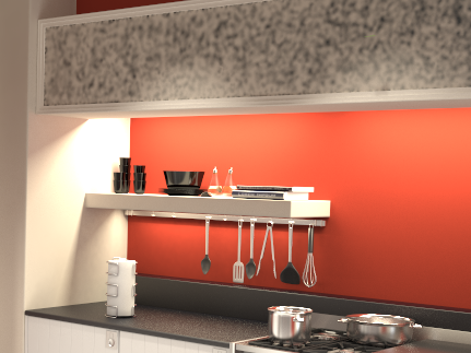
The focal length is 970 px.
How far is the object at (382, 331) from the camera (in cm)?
441.4
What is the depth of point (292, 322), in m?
4.28
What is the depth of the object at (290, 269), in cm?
505.1
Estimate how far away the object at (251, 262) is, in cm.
519.2
